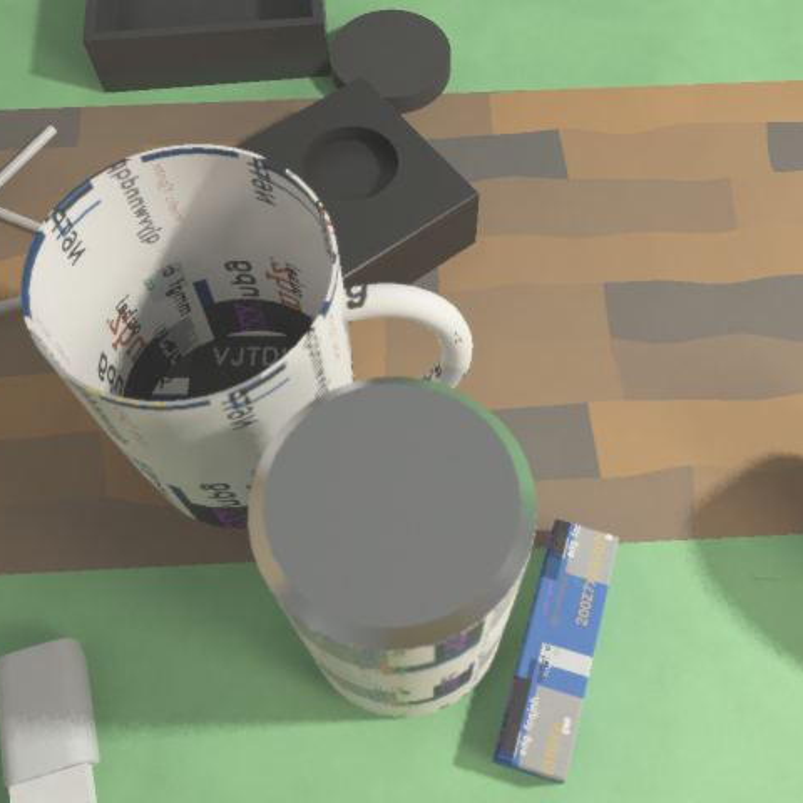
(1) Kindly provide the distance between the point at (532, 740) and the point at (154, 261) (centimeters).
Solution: 19.9 cm.
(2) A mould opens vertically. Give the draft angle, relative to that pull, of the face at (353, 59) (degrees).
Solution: 90 deg.
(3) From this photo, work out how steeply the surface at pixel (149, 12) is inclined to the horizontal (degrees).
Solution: 0 deg.
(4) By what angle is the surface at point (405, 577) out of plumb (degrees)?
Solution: 90 deg.
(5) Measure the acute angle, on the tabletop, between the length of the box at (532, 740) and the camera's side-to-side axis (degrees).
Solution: 72 deg.
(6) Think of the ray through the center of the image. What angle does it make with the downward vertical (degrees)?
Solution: 26 deg.
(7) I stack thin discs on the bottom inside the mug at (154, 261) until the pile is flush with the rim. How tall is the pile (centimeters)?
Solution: 10.3 cm.
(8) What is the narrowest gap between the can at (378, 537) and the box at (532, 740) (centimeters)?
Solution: 0.8 cm.
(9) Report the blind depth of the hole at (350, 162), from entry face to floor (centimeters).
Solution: 0.8 cm.
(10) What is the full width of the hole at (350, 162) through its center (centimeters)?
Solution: 3.9 cm.
